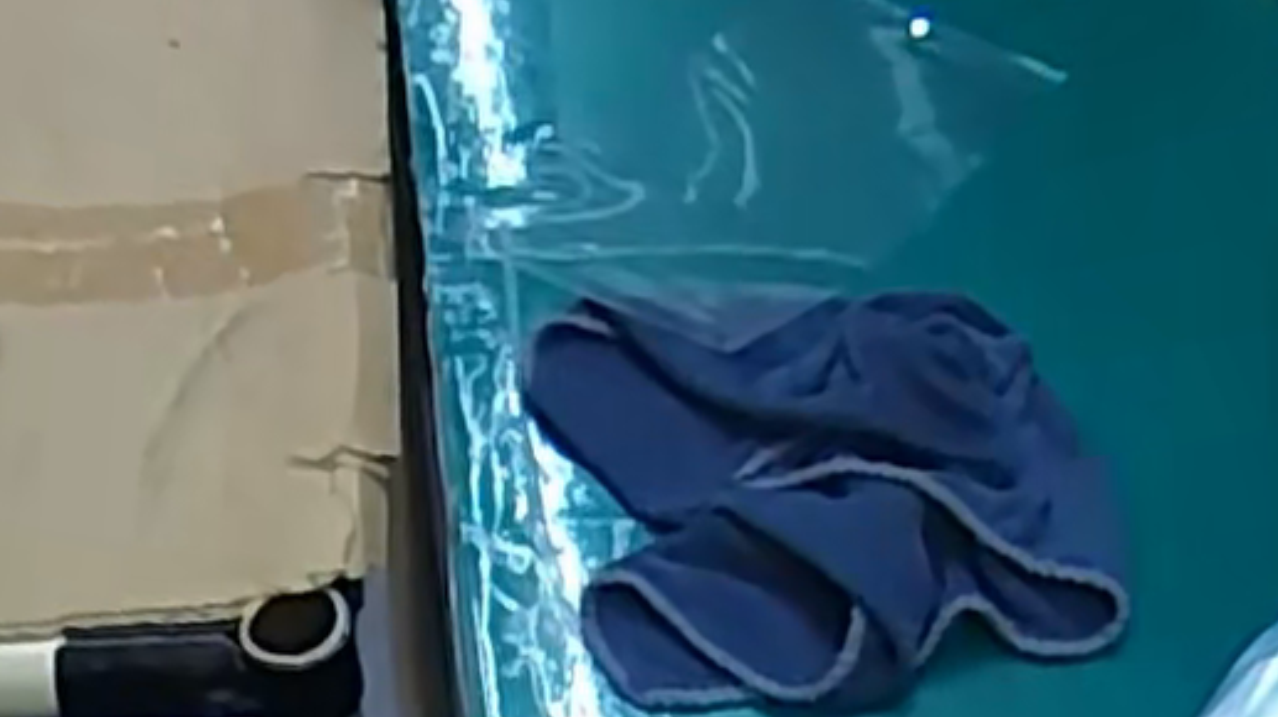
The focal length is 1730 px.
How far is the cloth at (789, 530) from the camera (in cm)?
45.4
